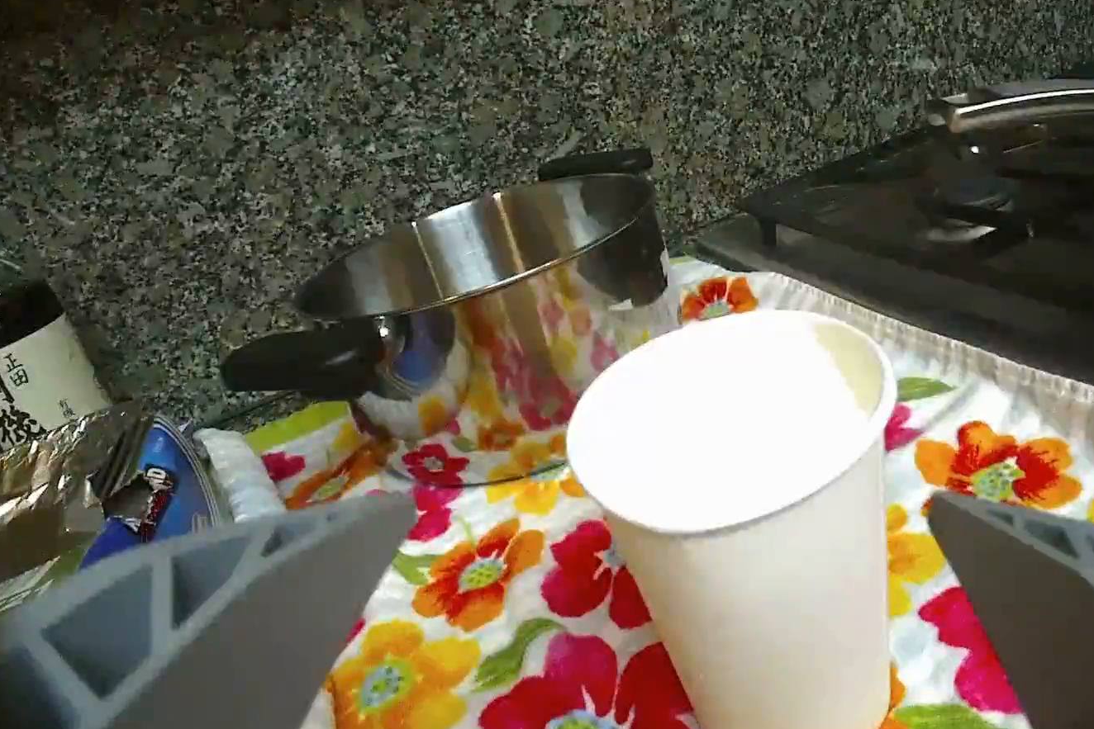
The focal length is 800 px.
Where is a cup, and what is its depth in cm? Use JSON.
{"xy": [724, 447], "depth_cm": 22.9}
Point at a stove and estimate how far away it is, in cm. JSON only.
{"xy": [1062, 248], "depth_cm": 43.7}
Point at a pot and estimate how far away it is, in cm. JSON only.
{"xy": [467, 327], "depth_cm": 33.5}
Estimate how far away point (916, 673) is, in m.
0.233
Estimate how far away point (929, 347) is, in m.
0.386
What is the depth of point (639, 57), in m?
0.651
